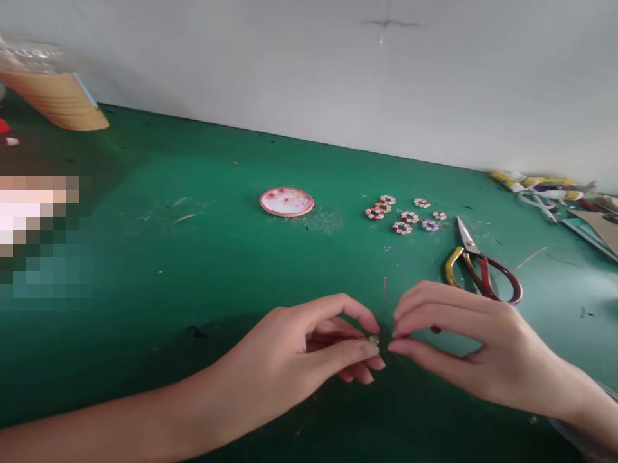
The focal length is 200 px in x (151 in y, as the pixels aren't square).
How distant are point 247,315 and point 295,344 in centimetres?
8.2

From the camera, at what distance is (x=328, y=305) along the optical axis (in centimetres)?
14.1

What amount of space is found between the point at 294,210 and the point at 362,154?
11.75 inches

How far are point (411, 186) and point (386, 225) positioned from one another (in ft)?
0.569

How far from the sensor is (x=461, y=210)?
0.348 metres

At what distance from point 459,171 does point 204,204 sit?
597 mm

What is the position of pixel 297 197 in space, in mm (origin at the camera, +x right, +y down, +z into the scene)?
(-14, -70, 316)

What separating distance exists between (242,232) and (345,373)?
21.2 cm

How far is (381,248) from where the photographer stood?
0.867 feet

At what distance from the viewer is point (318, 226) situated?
284 mm

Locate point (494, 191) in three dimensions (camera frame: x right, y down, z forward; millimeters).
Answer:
(457, -131, 420)

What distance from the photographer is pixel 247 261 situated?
0.233 meters

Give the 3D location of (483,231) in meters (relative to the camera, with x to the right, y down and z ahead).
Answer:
(0.316, 0.000, 0.311)

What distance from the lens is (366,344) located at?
138 mm

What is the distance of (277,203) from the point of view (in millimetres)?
302

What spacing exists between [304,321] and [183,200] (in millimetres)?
265

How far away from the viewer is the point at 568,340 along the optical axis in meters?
0.190

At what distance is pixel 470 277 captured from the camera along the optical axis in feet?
0.790
